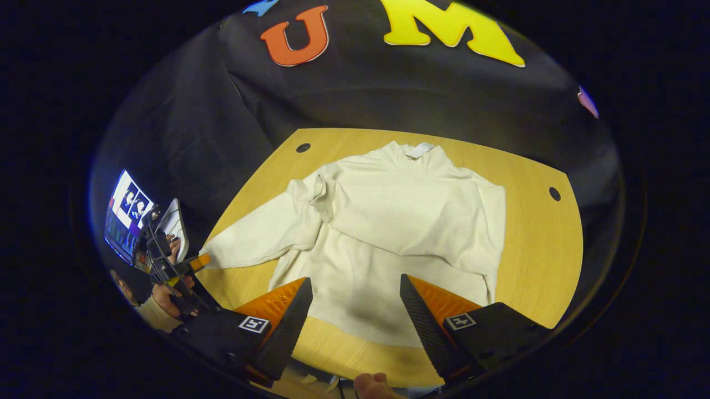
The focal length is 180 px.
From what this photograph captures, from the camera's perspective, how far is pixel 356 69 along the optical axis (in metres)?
0.381

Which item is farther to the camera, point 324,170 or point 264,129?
point 264,129

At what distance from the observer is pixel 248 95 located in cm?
57.7

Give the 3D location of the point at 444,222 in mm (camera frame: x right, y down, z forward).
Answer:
(164, 39, 301)

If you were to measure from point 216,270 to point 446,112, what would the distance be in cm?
84.4

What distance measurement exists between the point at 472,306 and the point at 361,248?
0.254 metres

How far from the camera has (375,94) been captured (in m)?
0.453

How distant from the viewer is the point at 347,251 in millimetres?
331

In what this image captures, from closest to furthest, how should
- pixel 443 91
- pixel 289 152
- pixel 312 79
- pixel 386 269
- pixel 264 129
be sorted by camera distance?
pixel 386 269 < pixel 443 91 < pixel 312 79 < pixel 289 152 < pixel 264 129

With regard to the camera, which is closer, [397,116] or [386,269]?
[386,269]

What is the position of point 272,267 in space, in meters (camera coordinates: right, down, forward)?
(-0.186, 0.160, 0.340)

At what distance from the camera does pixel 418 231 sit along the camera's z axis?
1.046 feet

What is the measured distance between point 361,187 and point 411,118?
322mm

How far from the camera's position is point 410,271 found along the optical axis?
284 millimetres

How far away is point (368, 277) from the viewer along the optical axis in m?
0.281

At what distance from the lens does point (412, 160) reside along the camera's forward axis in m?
0.450

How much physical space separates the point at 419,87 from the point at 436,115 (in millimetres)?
115

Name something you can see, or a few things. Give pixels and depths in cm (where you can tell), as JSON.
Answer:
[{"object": "light wooden table", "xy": [544, 238]}, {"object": "black cloth wall", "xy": [389, 100], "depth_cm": 45.7}]
